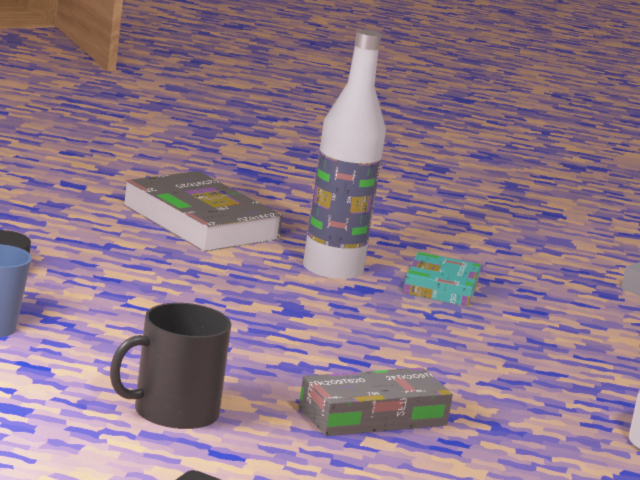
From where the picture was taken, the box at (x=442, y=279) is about 2.20 m away.
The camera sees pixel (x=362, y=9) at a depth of 3.65 m.
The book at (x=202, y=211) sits 2.28 m from the camera.
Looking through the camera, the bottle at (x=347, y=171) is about 2.17 m away.
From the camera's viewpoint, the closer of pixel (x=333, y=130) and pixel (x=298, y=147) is pixel (x=333, y=130).
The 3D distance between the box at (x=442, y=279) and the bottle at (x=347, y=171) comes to 0.18 m.
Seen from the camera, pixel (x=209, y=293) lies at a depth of 2.12 m.
